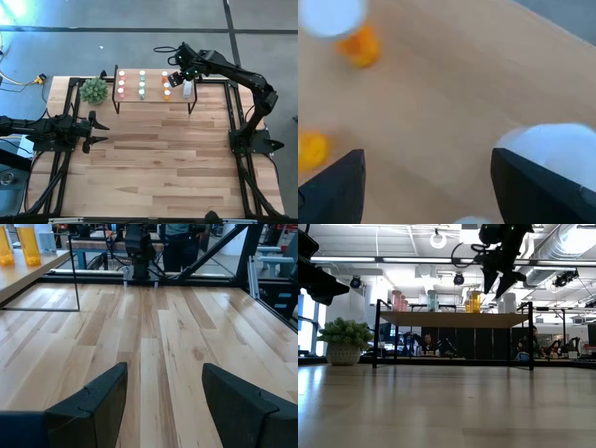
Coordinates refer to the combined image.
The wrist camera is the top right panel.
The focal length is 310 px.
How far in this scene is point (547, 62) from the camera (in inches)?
7.31

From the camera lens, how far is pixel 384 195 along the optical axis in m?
0.17

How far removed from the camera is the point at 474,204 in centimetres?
17.8

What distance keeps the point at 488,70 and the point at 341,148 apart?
9.6 centimetres

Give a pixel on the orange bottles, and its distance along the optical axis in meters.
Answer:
(334, 15), 0.118 meters

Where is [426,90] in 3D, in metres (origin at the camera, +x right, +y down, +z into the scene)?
(-0.012, -0.013, 0.181)

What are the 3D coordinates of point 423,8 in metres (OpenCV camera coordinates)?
(-0.014, -0.063, 0.187)

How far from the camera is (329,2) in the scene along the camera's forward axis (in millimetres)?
119

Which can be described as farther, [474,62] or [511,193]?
[474,62]

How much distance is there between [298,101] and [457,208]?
113 mm

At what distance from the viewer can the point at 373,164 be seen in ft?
0.57

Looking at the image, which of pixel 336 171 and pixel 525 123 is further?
pixel 525 123

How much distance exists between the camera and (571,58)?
0.19 meters

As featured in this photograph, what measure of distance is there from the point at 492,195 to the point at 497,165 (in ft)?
0.26

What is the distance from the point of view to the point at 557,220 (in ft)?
0.24

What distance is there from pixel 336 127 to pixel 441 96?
2.53 inches

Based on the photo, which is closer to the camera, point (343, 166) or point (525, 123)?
point (343, 166)

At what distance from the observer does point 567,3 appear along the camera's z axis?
99.7 centimetres
